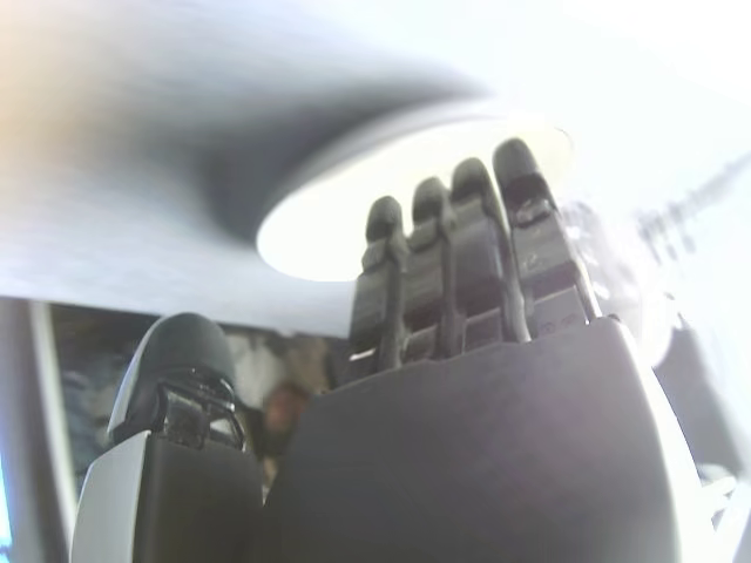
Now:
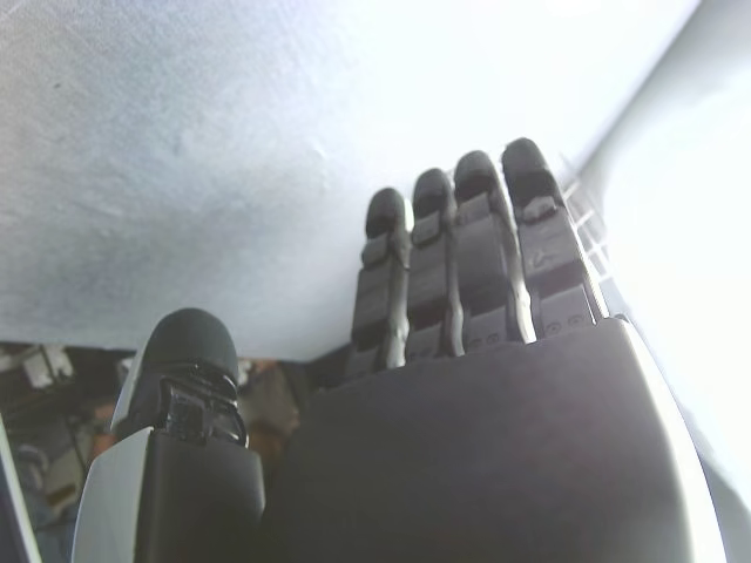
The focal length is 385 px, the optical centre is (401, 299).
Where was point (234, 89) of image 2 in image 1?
[388, 29]
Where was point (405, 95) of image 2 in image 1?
[580, 63]
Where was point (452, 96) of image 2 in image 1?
[629, 71]
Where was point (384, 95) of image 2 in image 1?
[557, 60]
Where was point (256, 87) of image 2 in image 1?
[415, 29]
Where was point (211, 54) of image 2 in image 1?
out of view
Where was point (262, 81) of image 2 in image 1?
[426, 21]
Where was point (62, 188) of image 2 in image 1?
[145, 141]
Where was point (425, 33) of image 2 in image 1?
out of view
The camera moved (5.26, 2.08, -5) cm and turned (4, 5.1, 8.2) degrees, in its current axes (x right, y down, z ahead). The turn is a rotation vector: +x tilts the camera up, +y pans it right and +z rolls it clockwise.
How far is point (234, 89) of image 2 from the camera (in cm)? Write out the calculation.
In image 1: (388, 29)
Lens distortion: small
Corrected for the turn = (388, 29) rotated by (-4, -5.1, -8.2) degrees = (320, 71)
Parallax in x = 320 - 234 = 86 px
Pixels from centre = 320 - 401 = -81 px
Depth = (focal length × move right - pixels from centre × move ahead) / parallax = (385 × 5.26 - (-81) × (-5)) / 86 = (2025.1 - 405) / 86 = 1620.1 / 86 = 18.8 cm
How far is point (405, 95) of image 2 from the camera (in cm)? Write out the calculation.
In image 1: (580, 63)
Lens distortion: small
Corrected for the turn = (580, 63) rotated by (-4, -5.1, -8.2) degrees = (503, 86)
Parallax in x = 503 - 405 = 98 px
Pixels from centre = 503 - 401 = 102 px
Depth = (focal length × move right - pixels from centre × move ahead) / parallax = (385 × 5.26 - 102 × (-5)) / 98 = (2025.1 - (-510)) / 98 = 2535.1 / 98 = 25.9 cm
